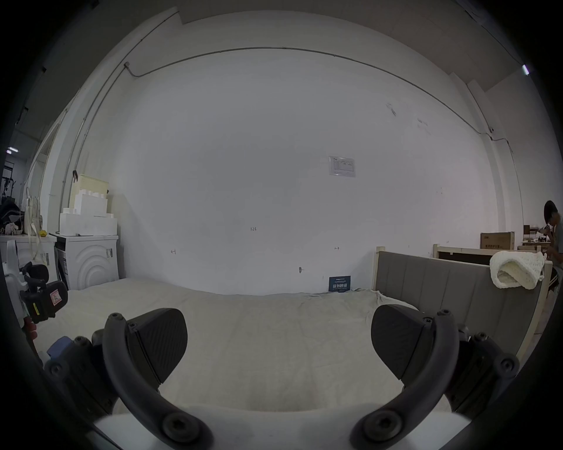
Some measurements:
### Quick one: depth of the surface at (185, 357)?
Approx. 377 mm

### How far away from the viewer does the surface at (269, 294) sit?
Approx. 1140 mm

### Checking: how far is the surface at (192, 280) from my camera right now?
Approx. 1116 mm

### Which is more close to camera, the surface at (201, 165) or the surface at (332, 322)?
The surface at (332, 322)

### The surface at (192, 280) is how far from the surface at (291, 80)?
Approx. 2025 mm

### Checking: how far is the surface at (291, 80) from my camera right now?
Approx. 1244 mm

